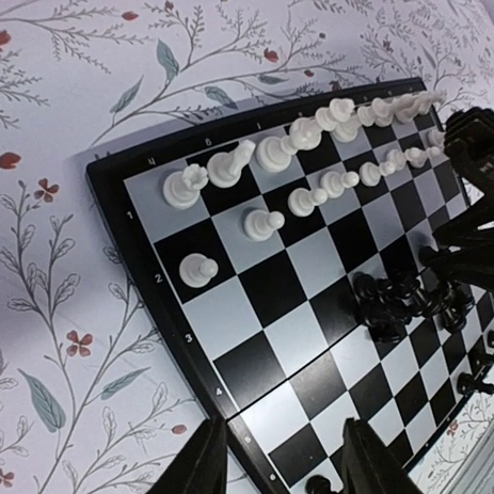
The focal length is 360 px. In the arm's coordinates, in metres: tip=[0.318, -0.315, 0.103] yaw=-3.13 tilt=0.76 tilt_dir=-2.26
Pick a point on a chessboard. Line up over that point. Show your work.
Chessboard: at (271, 346)
Spot straight below the gripper: (194, 375)
Error right in the picture ≈ 0.042 m
Error up in the picture ≈ 0.012 m
Picture right, in the arm's axes = (cos(yaw), sin(yaw)) = (cos(-3.13), sin(-3.13)) = (-1.000, -0.012)
Picture up, in the arm's axes = (-sin(yaw), cos(yaw)) = (0.012, -1.000)
Move = error right × picture right + error up × picture up = 0.042 × (-1.000, -0.012) + 0.012 × (0.012, -1.000) = (-0.042, -0.013) m
New position = tip + move = (0.318, -0.315) + (-0.042, -0.013) = (0.276, -0.328) m
Distance to move = √((-0.042)² + (-0.013)²) = 0.044 m
Lined up before moving (within 0.02 m)? 0.044 ≥ 0.02, so no
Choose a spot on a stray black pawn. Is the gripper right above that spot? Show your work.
Stray black pawn: at (319, 488)
Spot straight below the gripper: (194, 375)
Error right in the picture ≈ 0.073 m
Error up in the picture ≈ -0.083 m
Picture right, in the arm's axes = (cos(yaw), sin(yaw)) = (cos(-3.13), sin(-3.13)) = (-1.000, -0.012)
Picture up, in the arm's axes = (-sin(yaw), cos(yaw)) = (0.012, -1.000)
Move = error right × picture right + error up × picture up = 0.073 × (-1.000, -0.012) + (-0.083) × (0.012, -1.000) = (-0.074, 0.082) m
New position = tip + move = (0.318, -0.315) + (-0.074, 0.082) = (0.244, -0.233) m
Distance to move = √((-0.074)² + 0.082²) = 0.110 m
Lined up (within 0.02 m)? 0.110 ≥ 0.02, so no
